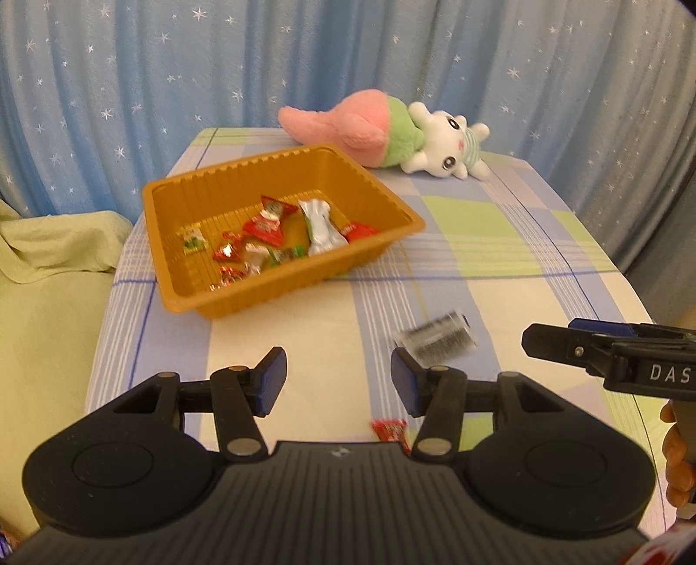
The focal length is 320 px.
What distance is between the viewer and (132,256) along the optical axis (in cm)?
34.7

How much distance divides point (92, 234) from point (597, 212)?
5.787 ft

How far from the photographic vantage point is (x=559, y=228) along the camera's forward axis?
51.3cm

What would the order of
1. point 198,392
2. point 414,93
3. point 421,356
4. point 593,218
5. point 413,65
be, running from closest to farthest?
point 198,392, point 421,356, point 413,65, point 414,93, point 593,218

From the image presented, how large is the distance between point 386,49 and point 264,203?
439mm

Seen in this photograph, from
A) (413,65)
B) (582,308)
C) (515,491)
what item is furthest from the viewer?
(413,65)

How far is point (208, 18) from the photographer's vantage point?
0.47m

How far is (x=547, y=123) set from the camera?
29.52 inches

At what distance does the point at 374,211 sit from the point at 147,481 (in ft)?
1.24

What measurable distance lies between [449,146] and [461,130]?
5.3cm

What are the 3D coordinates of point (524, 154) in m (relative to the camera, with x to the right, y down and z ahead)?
(0.550, -0.365, 0.811)

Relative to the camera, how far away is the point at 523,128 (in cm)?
69.9

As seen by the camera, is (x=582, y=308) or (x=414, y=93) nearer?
(x=582, y=308)

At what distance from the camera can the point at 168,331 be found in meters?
0.29

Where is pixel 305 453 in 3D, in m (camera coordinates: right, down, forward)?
(-0.007, 0.036, 0.058)

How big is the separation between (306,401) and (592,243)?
0.60m

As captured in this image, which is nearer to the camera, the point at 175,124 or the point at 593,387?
the point at 593,387

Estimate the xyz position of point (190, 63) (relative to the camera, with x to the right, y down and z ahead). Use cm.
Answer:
(-32.8, -46.4, 54.1)

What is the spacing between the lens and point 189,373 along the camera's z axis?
0.876 feet

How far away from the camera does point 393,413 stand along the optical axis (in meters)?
0.27

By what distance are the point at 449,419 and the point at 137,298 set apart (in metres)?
0.35

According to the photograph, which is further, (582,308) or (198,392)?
(582,308)

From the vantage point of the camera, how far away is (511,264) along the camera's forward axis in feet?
1.38
